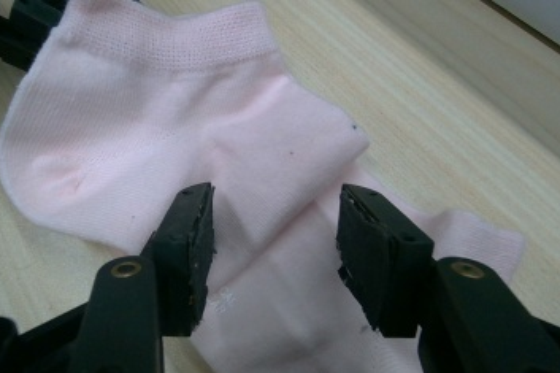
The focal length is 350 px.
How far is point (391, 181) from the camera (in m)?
0.123
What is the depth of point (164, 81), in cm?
9.7
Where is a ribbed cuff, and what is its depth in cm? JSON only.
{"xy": [118, 27], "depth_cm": 9.8}
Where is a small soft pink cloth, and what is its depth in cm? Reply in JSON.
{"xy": [162, 105], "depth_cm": 9.8}
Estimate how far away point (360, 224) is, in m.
0.079
